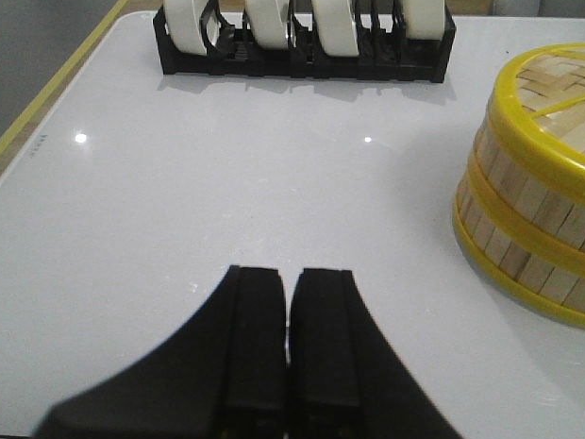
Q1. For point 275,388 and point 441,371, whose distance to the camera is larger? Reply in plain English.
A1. The more distant is point 441,371.

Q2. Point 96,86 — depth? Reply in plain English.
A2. Approximately 64.0 cm.

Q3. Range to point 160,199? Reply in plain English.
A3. About 48.5 cm.

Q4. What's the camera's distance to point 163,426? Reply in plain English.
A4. That's 6.4 cm.

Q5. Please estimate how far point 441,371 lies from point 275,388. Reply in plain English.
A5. Close to 31.7 cm.

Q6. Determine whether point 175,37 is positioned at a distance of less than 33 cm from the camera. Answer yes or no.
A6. no

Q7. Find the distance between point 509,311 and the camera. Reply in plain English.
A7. The camera is 39.5 cm from point 509,311.

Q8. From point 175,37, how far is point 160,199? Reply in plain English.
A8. My estimate is 27.3 cm.

